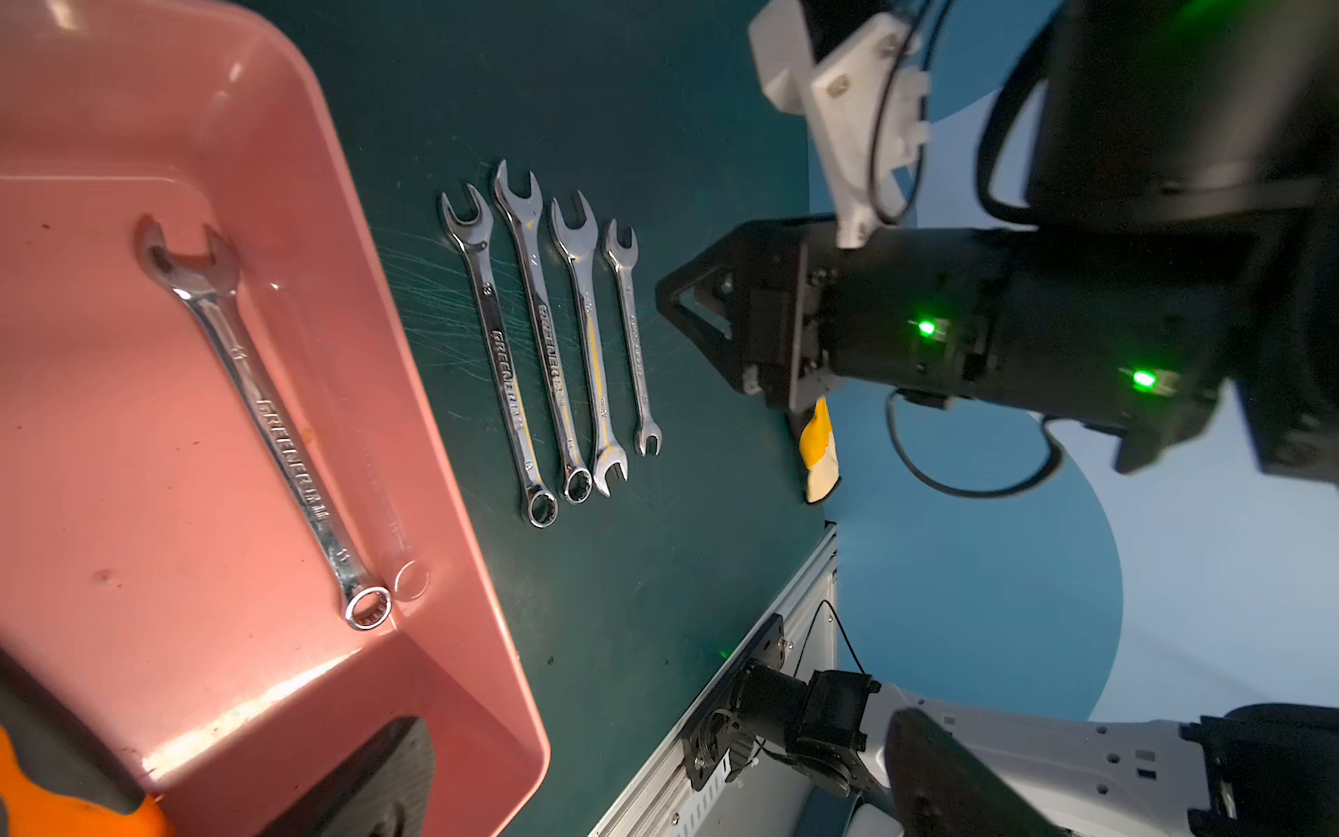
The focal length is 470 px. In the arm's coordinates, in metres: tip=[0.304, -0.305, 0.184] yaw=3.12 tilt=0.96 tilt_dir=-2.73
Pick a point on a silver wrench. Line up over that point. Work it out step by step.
Silver wrench: pixel (268, 427)
Going straight down, the gripper lands at: (353, 534)
Offset right in the image ≈ -0.024 m
Offset up in the image ≈ 0.043 m
Image right, in the arm's axes = (cos(yaw), sin(yaw)) = (cos(3.12), sin(3.12)) = (-1.000, 0.022)
Image up, in the arm's axes = (-sin(yaw), cos(yaw)) = (-0.022, -1.000)
Move = offset right * image right + offset up * image up = -0.024 * (-1.000, 0.022) + 0.043 * (-0.022, -1.000) = (0.023, -0.044) m
Goal = tip + move = (0.304, -0.305) + (0.023, -0.044) = (0.327, -0.349) m
Length of the move = sqrt(0.023^2 + (-0.044)^2) = 0.050 m
Lined up to begin with (within 0.02 m)? 0.050 >= 0.02, so no
